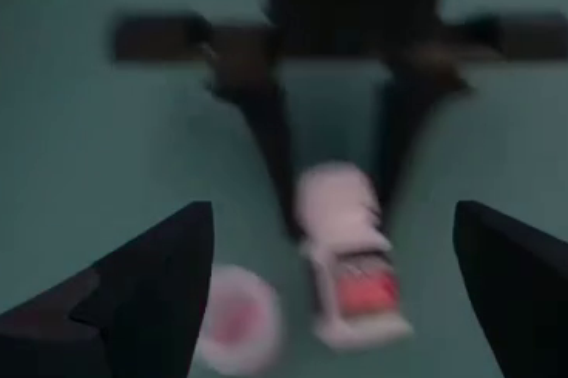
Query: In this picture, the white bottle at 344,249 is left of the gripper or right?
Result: right
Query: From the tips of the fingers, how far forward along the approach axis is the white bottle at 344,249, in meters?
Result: 0.079
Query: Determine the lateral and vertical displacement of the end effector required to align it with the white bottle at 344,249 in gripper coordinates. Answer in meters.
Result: right: 0.012; down: 0.056
